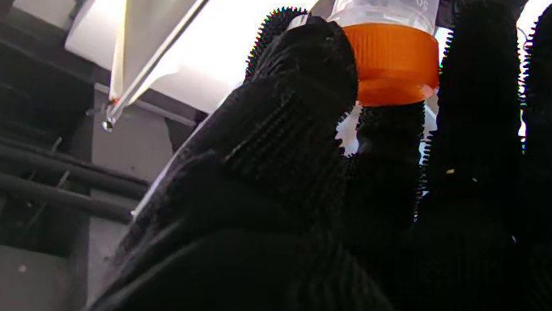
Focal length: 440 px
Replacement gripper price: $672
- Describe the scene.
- Black, ridged gripper fingers fill much of the view and hold a clear plastic container with a coloured lid. A bright white area lies behind them, and a dim grey area with dark bars is on the left. A thin, pointed object with a shiny tip hangs near the upper left.
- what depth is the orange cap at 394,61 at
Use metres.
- 0.11 meters
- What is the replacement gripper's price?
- $672
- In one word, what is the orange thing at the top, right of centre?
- Cap
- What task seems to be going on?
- Gripping a small capped container
